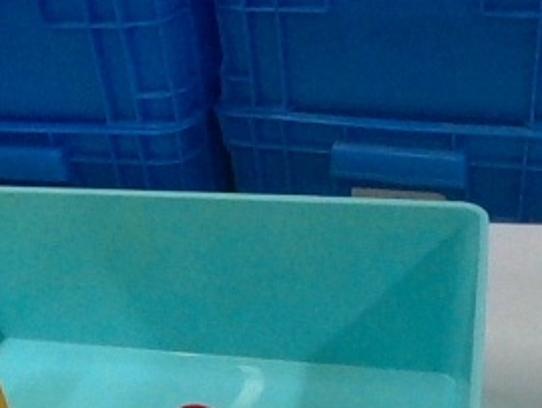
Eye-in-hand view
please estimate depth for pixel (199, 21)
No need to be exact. 65 cm.
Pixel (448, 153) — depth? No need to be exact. 63 cm.
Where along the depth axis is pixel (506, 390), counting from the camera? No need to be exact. 41 cm.
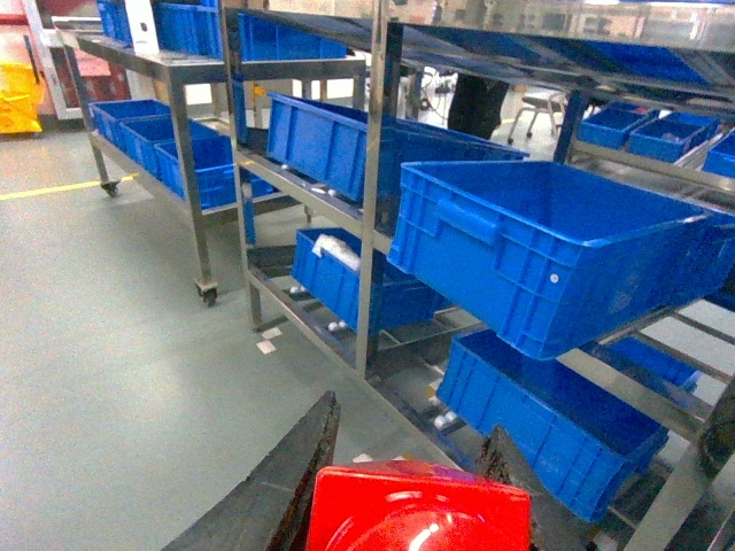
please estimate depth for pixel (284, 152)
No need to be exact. 125 cm.
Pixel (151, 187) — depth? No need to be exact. 194 cm.
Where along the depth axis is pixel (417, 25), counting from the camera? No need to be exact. 75 cm.
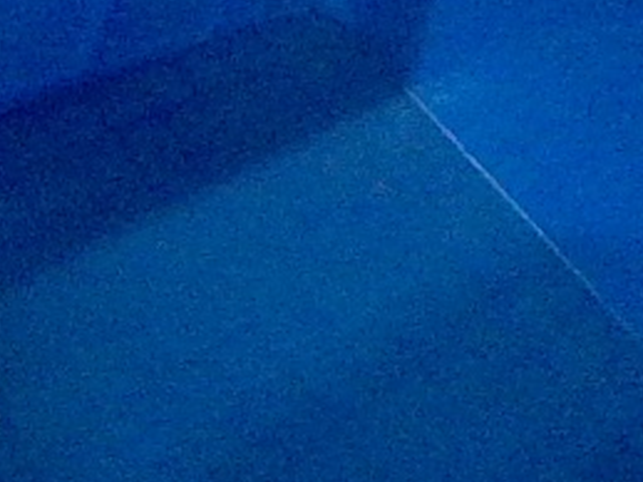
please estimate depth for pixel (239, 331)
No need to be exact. 31 cm.
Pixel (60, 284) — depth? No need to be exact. 28 cm.
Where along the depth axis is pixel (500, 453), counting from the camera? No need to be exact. 34 cm.
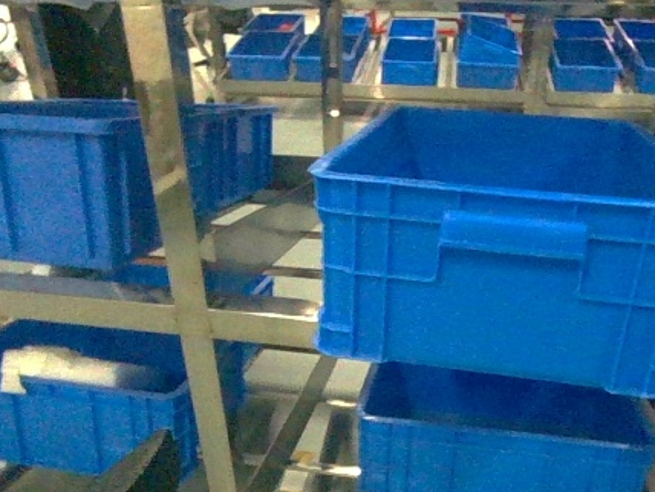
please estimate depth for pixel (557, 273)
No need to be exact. 46 cm.
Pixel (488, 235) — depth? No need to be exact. 44 cm.
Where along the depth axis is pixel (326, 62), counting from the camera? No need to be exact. 125 cm.
